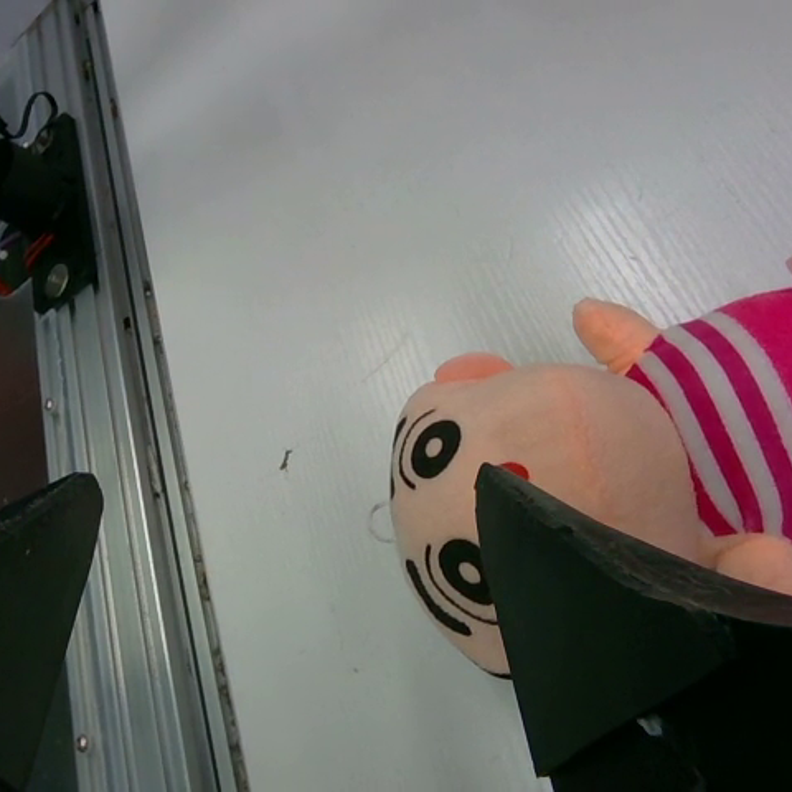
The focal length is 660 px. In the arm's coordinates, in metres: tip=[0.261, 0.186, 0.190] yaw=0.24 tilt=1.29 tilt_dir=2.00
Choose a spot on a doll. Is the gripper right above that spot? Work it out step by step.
Doll: at (594, 443)
Going straight down, the gripper lands at: (428, 533)
Gap right in the picture ≈ 0.054 m
Gap up in the picture ≈ 0.021 m
Picture right, in the arm's axes = (cos(yaw), sin(yaw)) = (cos(0.24), sin(0.24)) = (0.971, 0.238)
Picture up, in the arm's axes = (-sin(yaw), cos(yaw)) = (-0.238, 0.971)
Move = gap right * picture right + gap up * picture up = 0.054 * (0.971, 0.238) + 0.021 * (-0.238, 0.971) = (0.047, 0.033) m
Goal = tip + move = (0.261, 0.186) + (0.047, 0.033) = (0.308, 0.219) m
Distance to move = sqrt(0.047^2 + 0.033^2) = 0.057 m
Lined up (within 0.02 m)? 0.057 >= 0.02, so no
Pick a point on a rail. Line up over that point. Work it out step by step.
Rail: at (106, 411)
Going straight down, the gripper lands at: (428, 533)
Gap right in the picture ≈ -0.274 m
Gap up in the picture ≈ 0.125 m
Picture right, in the arm's axes = (cos(yaw), sin(yaw)) = (cos(0.24), sin(0.24)) = (0.971, 0.238)
Picture up, in the arm's axes = (-sin(yaw), cos(yaw)) = (-0.238, 0.971)
Move = gap right * picture right + gap up * picture up = -0.274 * (0.971, 0.238) + 0.125 * (-0.238, 0.971) = (-0.296, 0.056) m
Goal = tip + move = (0.261, 0.186) + (-0.296, 0.056) = (-0.035, 0.242) m
Distance to move = sqrt((-0.296)^2 + 0.056^2) = 0.301 m
Lined up to begin with (within 0.02 m)? 0.301 >= 0.02, so no
